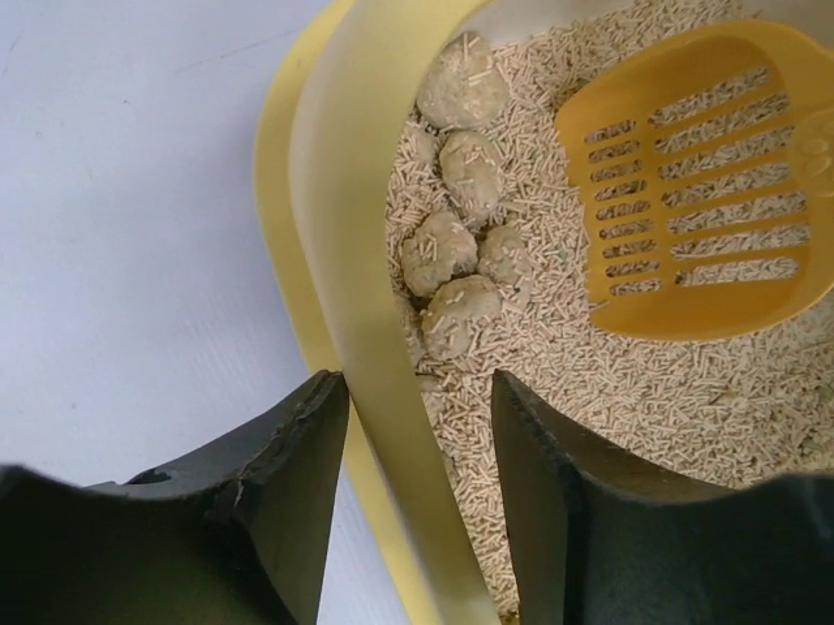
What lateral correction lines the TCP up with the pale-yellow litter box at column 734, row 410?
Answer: Something like 154 mm to the right.
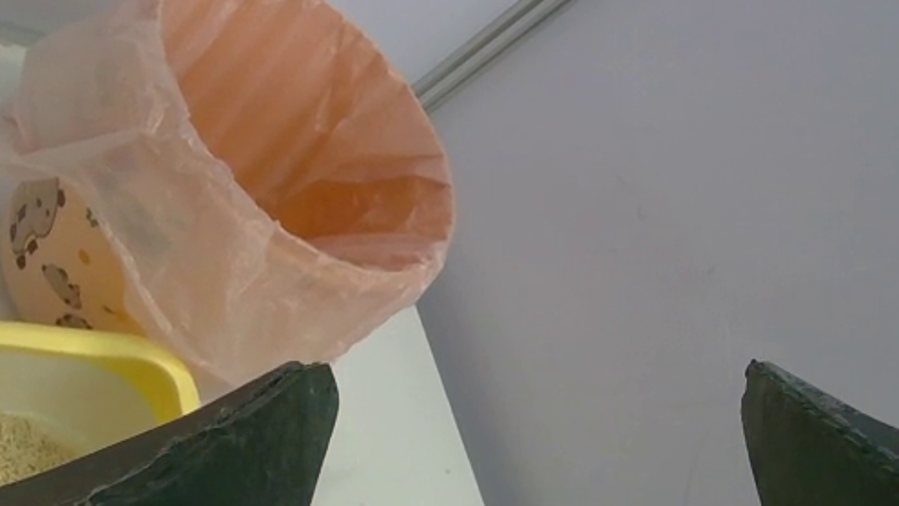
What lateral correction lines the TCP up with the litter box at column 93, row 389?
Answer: Something like 266 mm to the left.
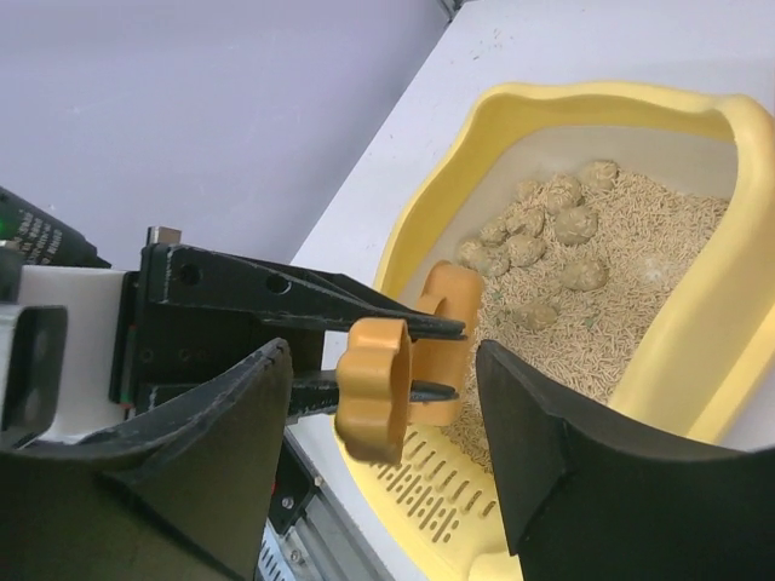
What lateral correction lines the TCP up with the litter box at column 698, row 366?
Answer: Something like 159 mm to the right.
